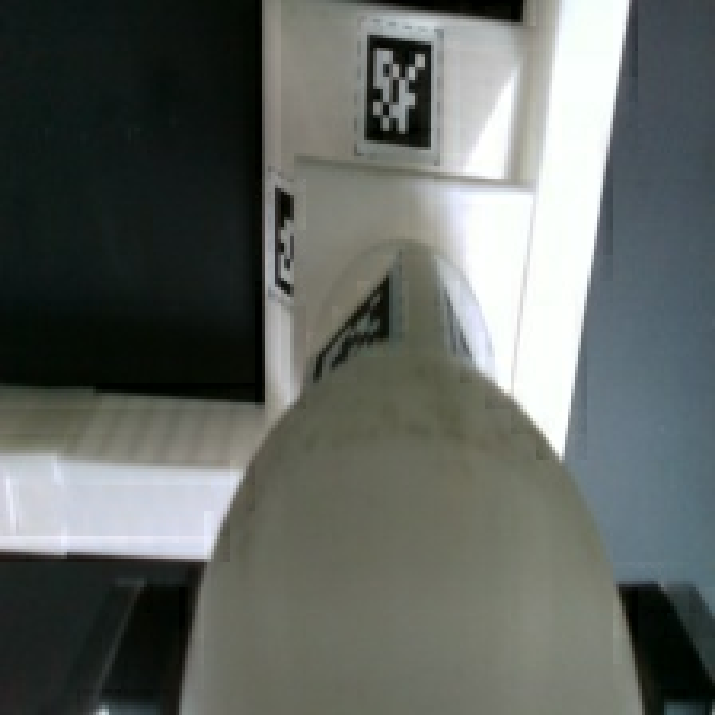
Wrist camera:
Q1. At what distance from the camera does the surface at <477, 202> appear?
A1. The depth is 12.1 cm.

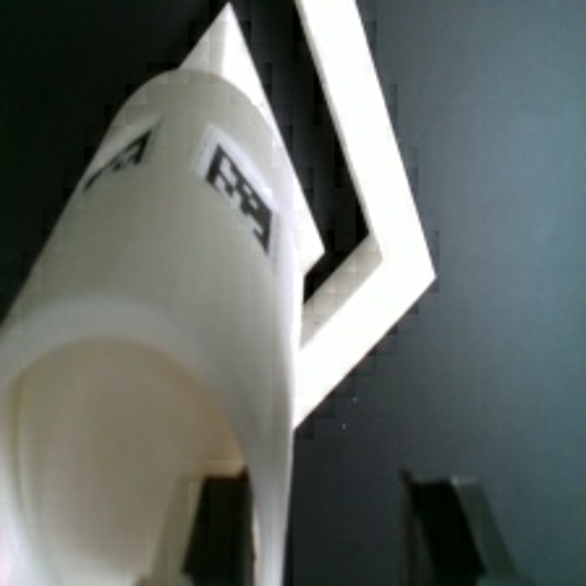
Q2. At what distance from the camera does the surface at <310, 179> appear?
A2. The depth is 22.2 cm.

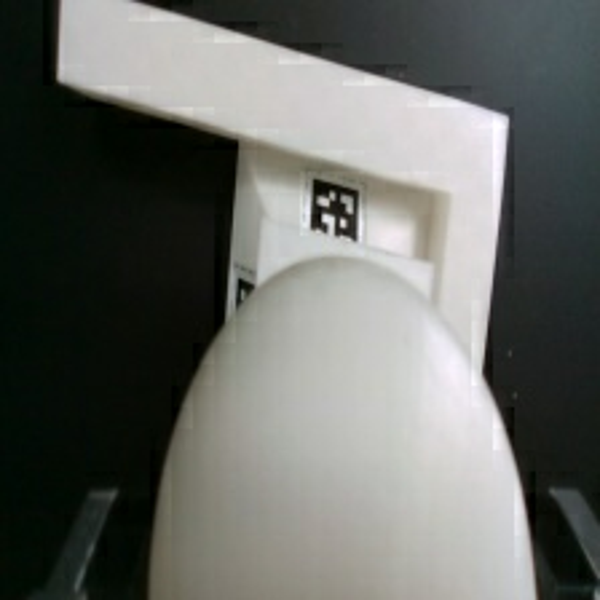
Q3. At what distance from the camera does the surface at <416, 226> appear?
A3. The depth is 19.1 cm.

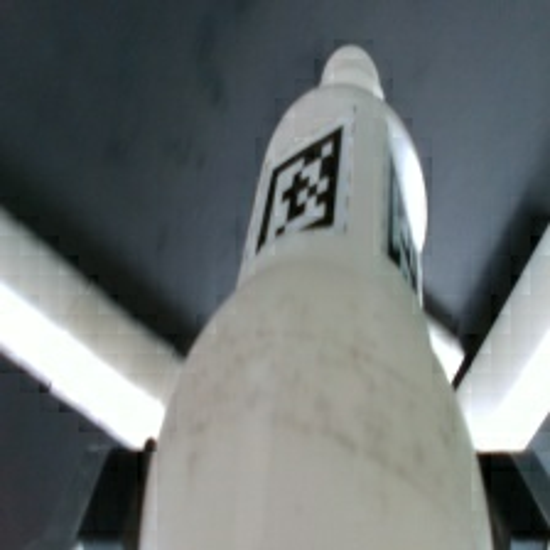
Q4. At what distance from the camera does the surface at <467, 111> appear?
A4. The depth is 19.3 cm.

